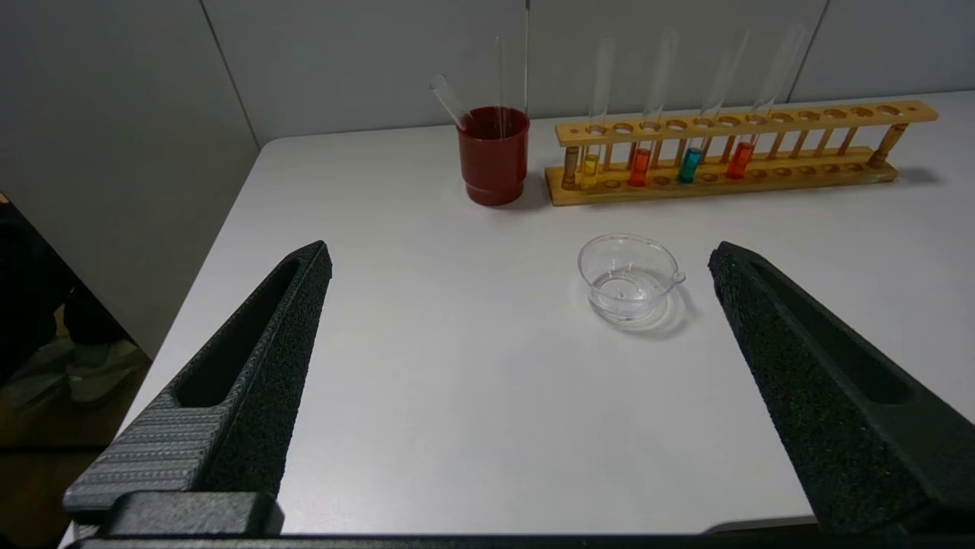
I'm wondering whether the dark red cup is less wide than 4 centimeters. no
The dark red cup — real length? 11.4 centimeters
What depth would a depth sensor at the camera report for the rack? 57.1 centimeters
What is the maximum extent of the rack? 38.5 centimeters
